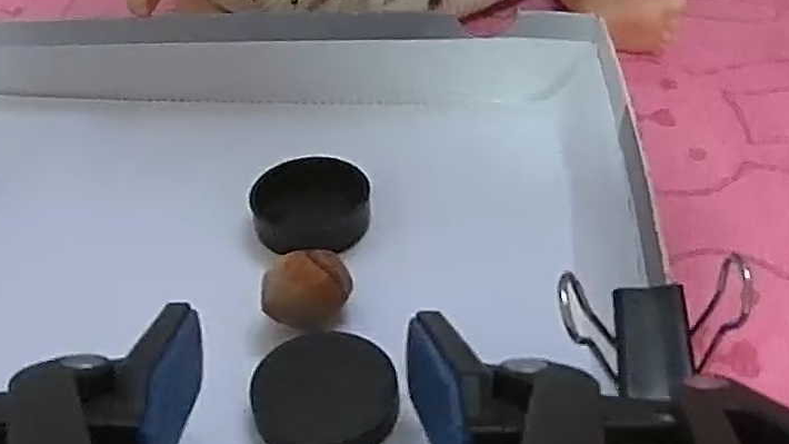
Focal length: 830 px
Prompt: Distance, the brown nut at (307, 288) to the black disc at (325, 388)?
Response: Roughly 0.027 meters

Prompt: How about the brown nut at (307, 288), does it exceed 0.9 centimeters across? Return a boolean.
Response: True

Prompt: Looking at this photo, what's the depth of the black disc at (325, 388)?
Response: Roughly 0.177 meters

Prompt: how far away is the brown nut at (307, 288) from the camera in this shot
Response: Roughly 0.195 meters

